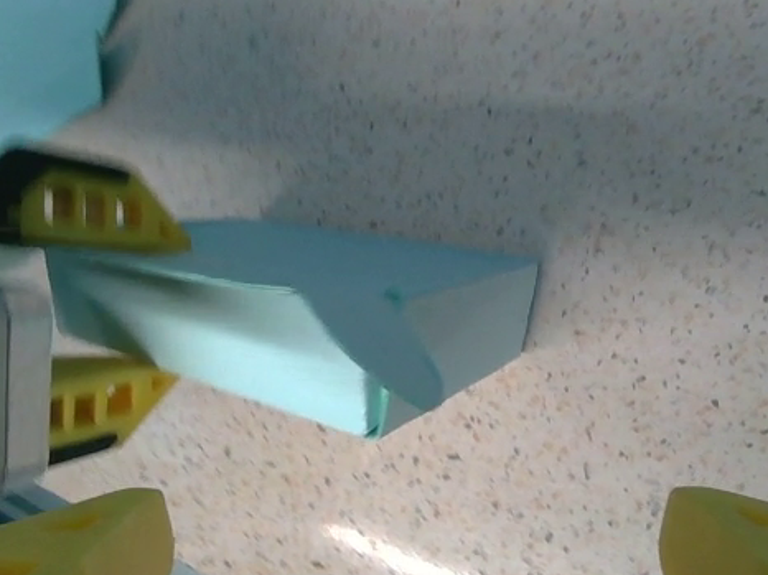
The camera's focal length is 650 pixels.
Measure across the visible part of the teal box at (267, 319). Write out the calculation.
True span: about 17.4 cm
Edges: (51, 287), (514, 357)
Apparent span = sqrt((514 - 51)^2 + (357 - 287)^2) = 468 px
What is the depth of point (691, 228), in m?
0.237
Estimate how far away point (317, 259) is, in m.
0.225
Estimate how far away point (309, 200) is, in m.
0.322
